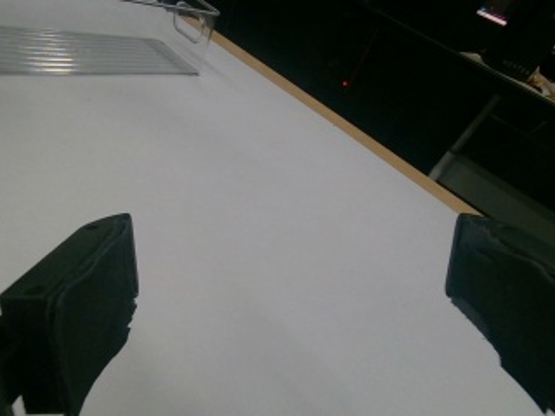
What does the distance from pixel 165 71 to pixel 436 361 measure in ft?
1.22

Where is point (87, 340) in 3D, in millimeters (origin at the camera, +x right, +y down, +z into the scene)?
(-35, 25, 68)

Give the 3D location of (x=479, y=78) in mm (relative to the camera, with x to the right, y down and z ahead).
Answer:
(536, -344, 1025)

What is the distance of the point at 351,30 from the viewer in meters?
1.81

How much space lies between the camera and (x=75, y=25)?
0.41m

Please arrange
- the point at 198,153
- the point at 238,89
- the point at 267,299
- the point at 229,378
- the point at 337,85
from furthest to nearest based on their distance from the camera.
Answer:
the point at 337,85
the point at 238,89
the point at 198,153
the point at 267,299
the point at 229,378

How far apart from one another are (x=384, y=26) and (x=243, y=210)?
3.261ft

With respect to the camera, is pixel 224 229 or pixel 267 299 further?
pixel 224 229

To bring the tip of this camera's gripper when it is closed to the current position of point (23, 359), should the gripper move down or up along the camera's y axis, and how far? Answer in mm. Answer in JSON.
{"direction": "down", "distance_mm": 19}

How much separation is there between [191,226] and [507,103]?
5.157 feet

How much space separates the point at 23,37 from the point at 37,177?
0.21 m

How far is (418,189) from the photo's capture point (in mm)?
439

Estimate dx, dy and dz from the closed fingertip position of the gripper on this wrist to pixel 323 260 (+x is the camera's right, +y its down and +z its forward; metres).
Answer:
(0.030, 0.032, 0.161)

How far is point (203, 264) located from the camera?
0.738 feet

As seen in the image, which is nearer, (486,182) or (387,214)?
(387,214)

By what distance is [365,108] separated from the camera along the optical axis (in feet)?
6.23

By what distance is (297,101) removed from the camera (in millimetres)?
508

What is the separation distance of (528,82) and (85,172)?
1254 mm

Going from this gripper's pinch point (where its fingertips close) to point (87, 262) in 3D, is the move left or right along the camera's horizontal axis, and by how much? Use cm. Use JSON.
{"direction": "left", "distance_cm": 3.9}

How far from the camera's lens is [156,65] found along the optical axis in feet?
1.36

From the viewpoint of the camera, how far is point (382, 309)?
0.850 ft

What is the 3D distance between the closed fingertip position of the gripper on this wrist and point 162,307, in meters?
0.11

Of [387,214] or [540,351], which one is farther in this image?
[387,214]

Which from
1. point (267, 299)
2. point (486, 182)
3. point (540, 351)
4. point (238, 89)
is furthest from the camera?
point (486, 182)

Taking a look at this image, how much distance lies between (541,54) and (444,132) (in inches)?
22.21

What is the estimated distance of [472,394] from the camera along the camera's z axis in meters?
0.23

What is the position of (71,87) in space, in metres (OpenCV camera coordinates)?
(-0.177, -0.104, 0.315)
